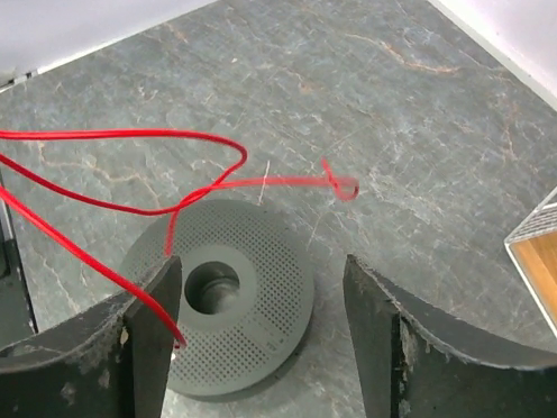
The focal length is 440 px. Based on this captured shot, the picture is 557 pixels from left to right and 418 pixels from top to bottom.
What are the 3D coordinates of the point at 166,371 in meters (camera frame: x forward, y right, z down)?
(0.125, -0.032, 0.047)

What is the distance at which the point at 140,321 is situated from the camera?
0.099 meters

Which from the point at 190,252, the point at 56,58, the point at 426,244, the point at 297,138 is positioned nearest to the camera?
the point at 190,252

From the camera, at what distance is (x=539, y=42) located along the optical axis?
604 millimetres

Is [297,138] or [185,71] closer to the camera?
[297,138]

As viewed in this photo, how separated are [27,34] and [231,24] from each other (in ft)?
1.122

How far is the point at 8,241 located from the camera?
0.543 meters

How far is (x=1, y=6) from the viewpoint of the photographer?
2.189ft

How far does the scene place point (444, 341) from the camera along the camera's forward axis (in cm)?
8.0

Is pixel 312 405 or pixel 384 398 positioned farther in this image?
pixel 312 405

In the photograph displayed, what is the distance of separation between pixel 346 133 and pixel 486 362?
549 millimetres

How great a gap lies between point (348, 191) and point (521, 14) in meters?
0.355

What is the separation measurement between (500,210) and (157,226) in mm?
395

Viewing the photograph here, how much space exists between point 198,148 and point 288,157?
0.406ft

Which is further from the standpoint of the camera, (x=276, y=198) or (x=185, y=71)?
(x=185, y=71)

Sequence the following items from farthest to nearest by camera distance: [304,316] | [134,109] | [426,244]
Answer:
1. [134,109]
2. [426,244]
3. [304,316]

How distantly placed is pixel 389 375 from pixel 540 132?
591 millimetres

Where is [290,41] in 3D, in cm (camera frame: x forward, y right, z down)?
(69.2, 1.8, -26.4)

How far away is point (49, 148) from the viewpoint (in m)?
0.616

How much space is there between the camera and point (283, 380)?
0.443 meters

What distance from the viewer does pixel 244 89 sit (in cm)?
64.6

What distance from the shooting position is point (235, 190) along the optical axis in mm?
561

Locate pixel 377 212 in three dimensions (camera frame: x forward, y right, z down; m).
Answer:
(0.531, 0.119, 0.005)
